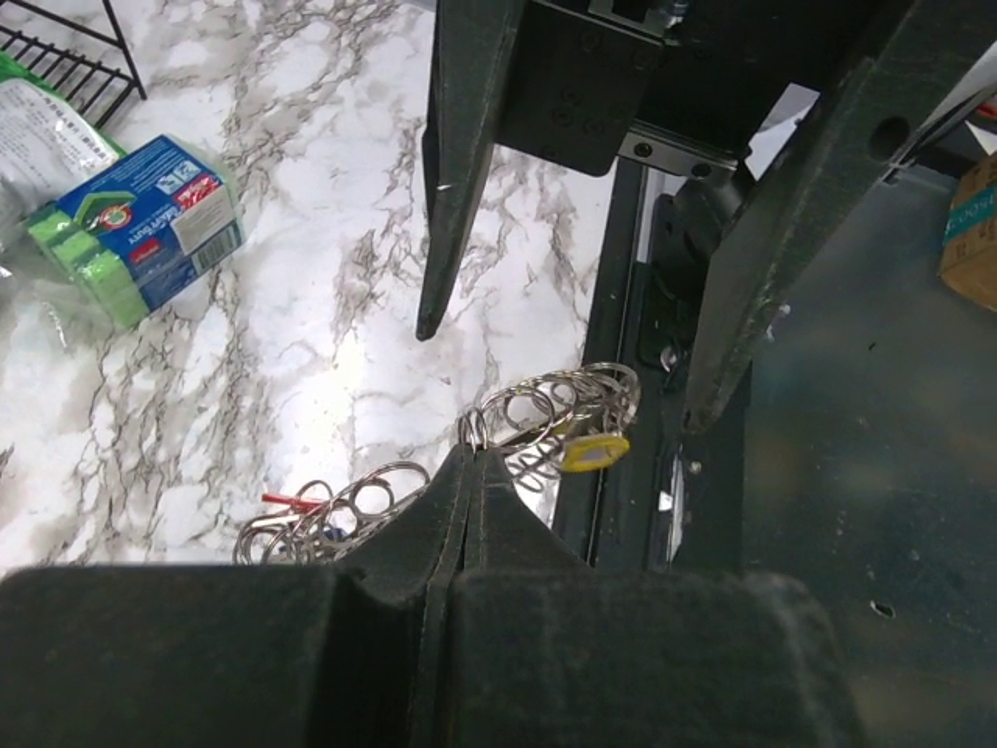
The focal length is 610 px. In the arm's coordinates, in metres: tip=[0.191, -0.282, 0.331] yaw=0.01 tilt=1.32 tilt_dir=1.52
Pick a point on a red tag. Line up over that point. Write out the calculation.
Red tag: at (292, 502)
Where the gripper would land: (393, 596)
Error right in the image ≈ -0.076 m
Error up in the image ≈ 0.062 m
Image right, in the arm's axes = (cos(yaw), sin(yaw)) = (cos(0.01), sin(0.01)) = (1.000, 0.010)
Image up, in the arm's axes = (-sin(yaw), cos(yaw)) = (-0.010, 1.000)
Move = error right × image right + error up × image up = -0.076 × (1.000, 0.010) + 0.062 × (-0.010, 1.000) = (-0.077, 0.061) m
Goal = tip + move = (0.191, -0.282) + (-0.077, 0.061) = (0.114, -0.221) m
Distance to move = √((-0.077)² + 0.061²) = 0.098 m
Lined up to begin with (within 0.02 m)? 0.098 ≥ 0.02, so no
